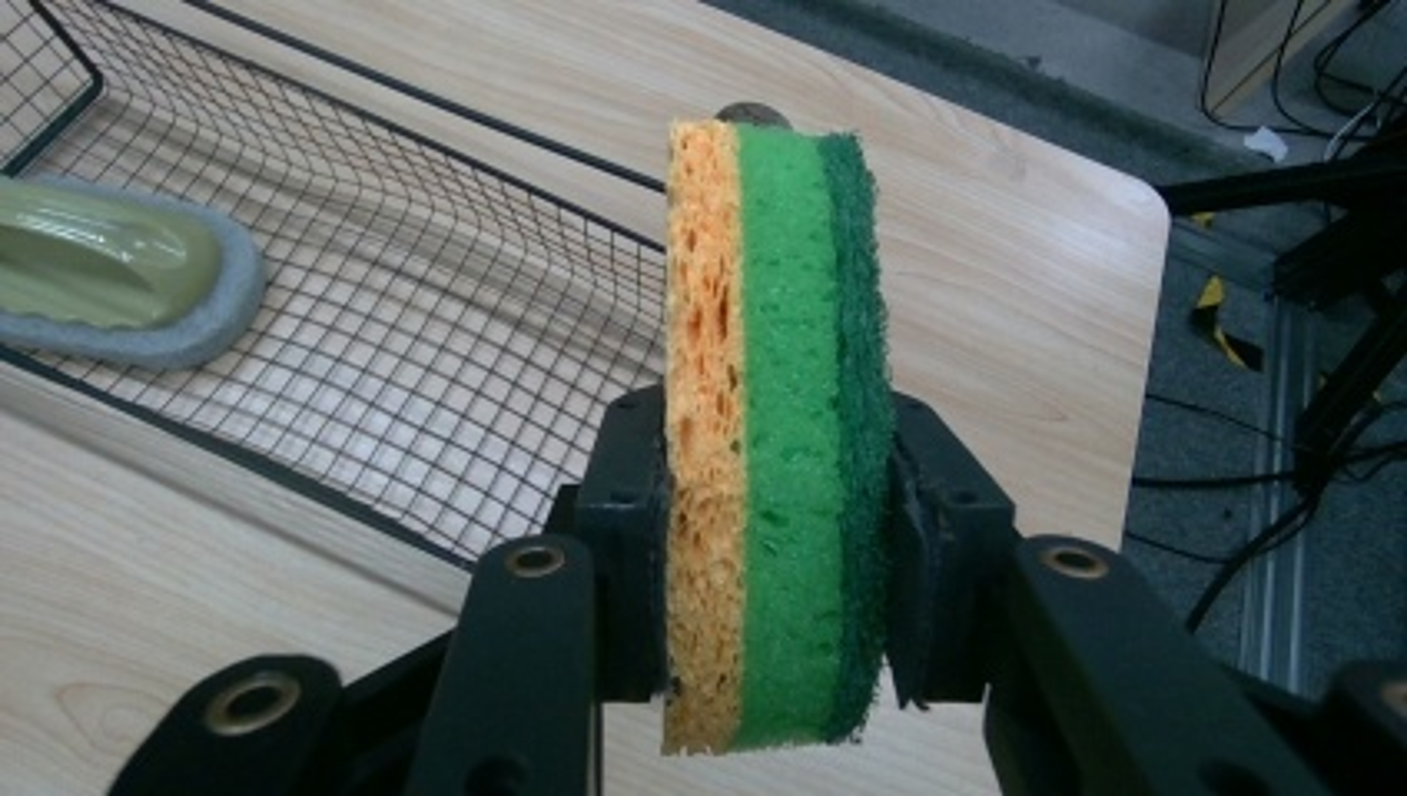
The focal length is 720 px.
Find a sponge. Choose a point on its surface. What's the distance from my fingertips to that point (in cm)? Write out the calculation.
Where the fingertips would meet: at (759, 439), depth: about 11.2 cm
Sponge: at (778, 416), depth: about 8.2 cm
Forward = object depth - fingertip depth = 8.2 - 11.2 = -3.0 cm
Right of the fingertips: about 0.0 cm
Down from the fingertips: about -0.4 cm
Straight-line distance = sqrt(forward^2 + right^2 + down^2) = sqrt((-3.0)^2 + 0.0^2 + (-0.4)^2) = 3.0 cm
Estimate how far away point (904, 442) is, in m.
0.089
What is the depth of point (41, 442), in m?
0.306
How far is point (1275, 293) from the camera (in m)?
1.203
